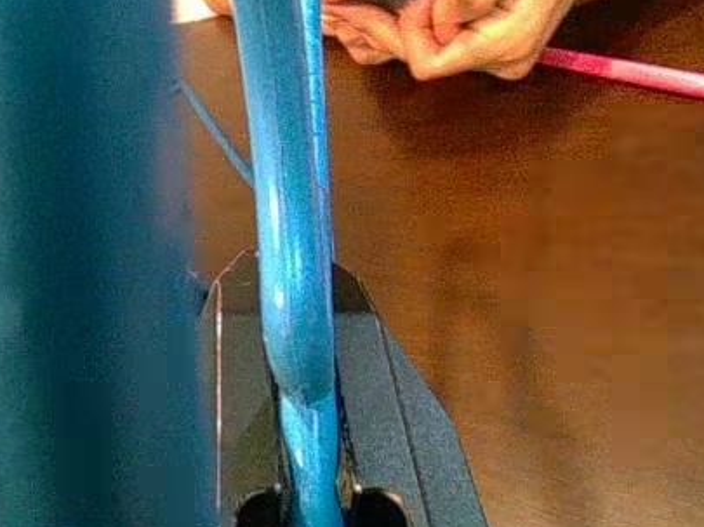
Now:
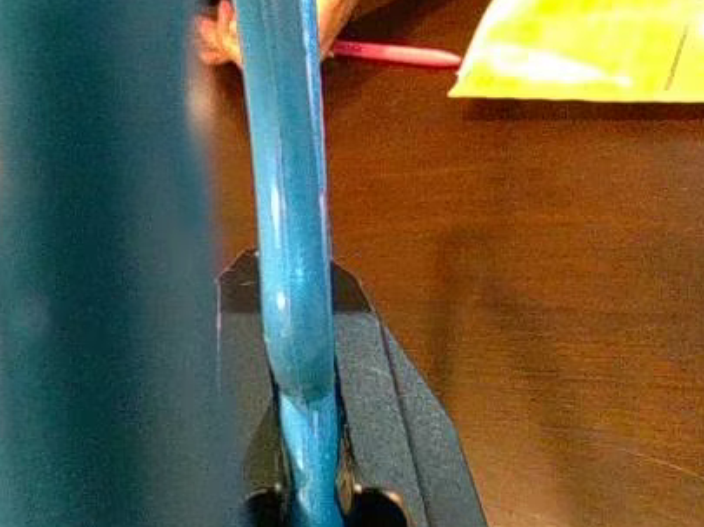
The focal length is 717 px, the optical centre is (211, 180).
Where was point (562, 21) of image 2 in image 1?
out of view
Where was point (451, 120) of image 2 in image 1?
out of view
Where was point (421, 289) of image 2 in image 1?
out of view
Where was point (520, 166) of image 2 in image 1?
out of view
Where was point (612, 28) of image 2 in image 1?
out of view
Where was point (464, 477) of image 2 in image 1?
on the gripper
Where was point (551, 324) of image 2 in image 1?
out of view
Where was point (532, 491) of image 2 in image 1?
out of view
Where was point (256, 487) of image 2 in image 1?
on the gripper
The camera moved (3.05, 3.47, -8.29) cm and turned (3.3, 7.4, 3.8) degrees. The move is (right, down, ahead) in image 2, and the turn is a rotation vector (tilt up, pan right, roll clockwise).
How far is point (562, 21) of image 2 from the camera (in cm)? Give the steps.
Same point in image 1: out of view, so can't triangulate
Estimated depth ≈ 34.8 cm
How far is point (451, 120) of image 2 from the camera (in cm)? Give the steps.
Same point in image 1: out of view, so can't triangulate
Estimated depth ≈ 35.1 cm
